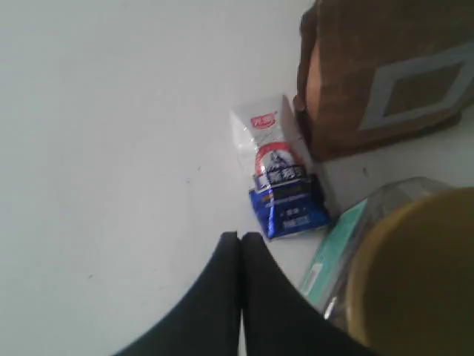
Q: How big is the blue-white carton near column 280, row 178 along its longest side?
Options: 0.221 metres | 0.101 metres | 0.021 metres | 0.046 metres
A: 0.101 metres
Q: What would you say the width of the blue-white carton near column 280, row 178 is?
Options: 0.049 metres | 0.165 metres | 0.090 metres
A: 0.049 metres
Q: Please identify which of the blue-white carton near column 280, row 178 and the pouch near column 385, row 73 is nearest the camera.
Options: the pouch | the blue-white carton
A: the pouch
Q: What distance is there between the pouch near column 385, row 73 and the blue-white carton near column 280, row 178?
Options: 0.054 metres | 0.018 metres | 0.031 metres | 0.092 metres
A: 0.092 metres
